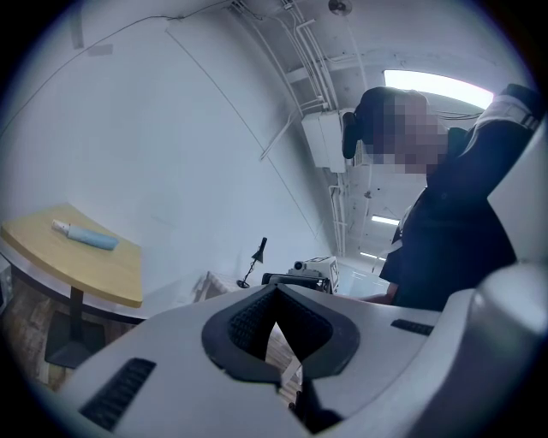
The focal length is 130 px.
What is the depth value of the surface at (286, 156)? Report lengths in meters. 1.827 m
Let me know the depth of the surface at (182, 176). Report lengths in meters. 0.855 m
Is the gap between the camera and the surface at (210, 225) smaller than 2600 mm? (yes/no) yes
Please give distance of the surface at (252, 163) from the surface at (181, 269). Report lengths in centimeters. 126.6 cm
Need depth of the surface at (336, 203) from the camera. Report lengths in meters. 2.846 m
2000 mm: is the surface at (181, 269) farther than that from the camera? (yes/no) no
